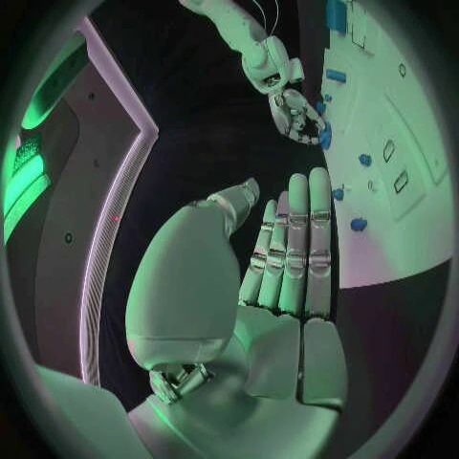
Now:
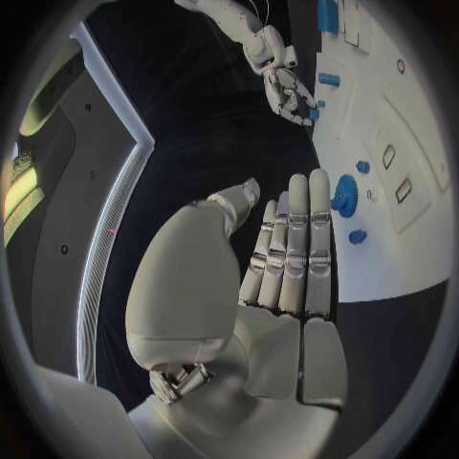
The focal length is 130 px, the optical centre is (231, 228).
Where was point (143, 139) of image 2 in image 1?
[147, 127]
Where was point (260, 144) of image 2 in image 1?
[265, 135]
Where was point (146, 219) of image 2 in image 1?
[150, 207]
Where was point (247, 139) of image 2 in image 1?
[252, 129]
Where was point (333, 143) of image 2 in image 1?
[337, 136]
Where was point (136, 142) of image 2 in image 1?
[140, 131]
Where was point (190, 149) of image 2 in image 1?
[195, 138]
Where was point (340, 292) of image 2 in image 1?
[341, 278]
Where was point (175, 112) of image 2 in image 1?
[179, 101]
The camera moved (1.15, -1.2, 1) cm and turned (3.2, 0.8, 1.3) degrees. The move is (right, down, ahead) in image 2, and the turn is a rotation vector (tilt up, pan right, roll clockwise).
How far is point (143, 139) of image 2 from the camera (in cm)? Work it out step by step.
Same point in image 1: (147, 127)
Lens distortion: too large to triangulate
Estimated depth ≈ 138.4 cm
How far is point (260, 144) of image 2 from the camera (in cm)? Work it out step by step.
Same point in image 1: (265, 135)
Lens distortion: too large to triangulate
Estimated depth ≈ 83.7 cm
